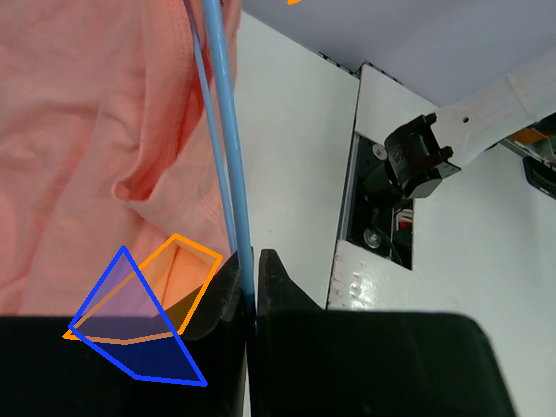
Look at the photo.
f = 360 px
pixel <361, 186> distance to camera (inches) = 22
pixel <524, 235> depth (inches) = 28
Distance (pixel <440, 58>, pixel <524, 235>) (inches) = 15
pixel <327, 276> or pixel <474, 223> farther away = pixel <474, 223>
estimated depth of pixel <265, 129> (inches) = 21
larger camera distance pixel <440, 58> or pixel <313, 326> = pixel <440, 58>
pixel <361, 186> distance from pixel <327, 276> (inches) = 6
